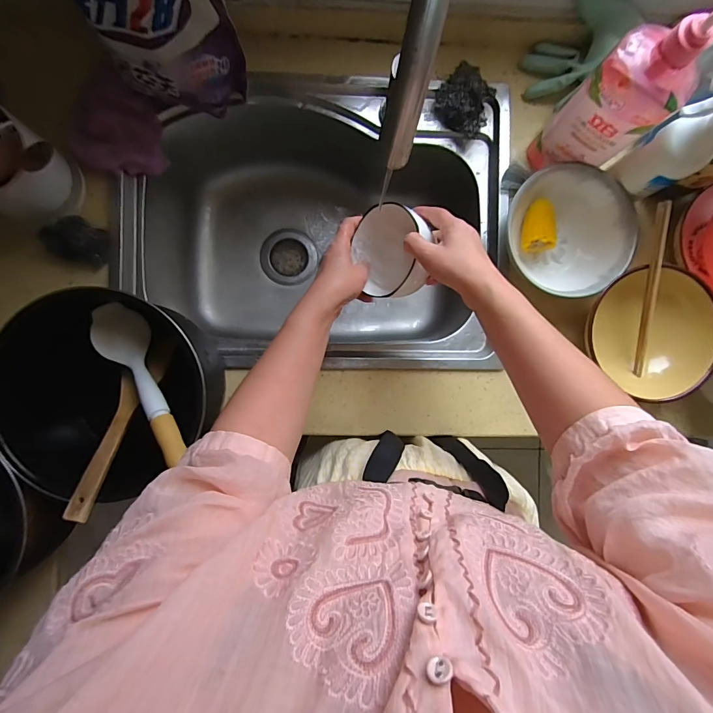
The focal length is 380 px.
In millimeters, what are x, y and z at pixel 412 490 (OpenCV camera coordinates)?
(47, 112, 315)

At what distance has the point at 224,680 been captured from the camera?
0.168 metres

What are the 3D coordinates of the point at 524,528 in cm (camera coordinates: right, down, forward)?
(11.3, 11.6, 25.3)

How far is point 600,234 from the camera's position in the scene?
52.1cm

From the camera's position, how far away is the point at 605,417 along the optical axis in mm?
290

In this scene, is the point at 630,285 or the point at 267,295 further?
the point at 267,295

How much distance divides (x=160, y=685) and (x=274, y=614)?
0.058 meters

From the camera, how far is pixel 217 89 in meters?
0.502

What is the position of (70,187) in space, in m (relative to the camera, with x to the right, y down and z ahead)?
(-0.386, -0.228, 0.506)

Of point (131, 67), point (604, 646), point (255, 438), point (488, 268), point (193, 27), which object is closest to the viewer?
point (604, 646)

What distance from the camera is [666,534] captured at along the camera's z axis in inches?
8.73

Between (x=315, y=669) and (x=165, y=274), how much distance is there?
617 mm

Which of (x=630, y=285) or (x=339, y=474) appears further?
(x=630, y=285)

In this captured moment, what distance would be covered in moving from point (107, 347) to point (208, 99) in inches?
14.08

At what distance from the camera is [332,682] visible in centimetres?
16.8

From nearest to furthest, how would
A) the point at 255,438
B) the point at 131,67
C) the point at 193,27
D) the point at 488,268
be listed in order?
the point at 255,438 < the point at 488,268 < the point at 193,27 < the point at 131,67

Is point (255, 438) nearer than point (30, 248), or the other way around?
point (255, 438)

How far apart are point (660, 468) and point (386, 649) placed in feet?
0.689

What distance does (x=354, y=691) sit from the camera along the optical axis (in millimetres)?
165

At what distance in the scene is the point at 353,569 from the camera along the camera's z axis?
0.746 feet

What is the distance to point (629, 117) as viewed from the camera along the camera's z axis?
41.0 cm

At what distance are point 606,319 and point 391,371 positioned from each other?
0.325 m

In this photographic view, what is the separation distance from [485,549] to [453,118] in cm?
56.1
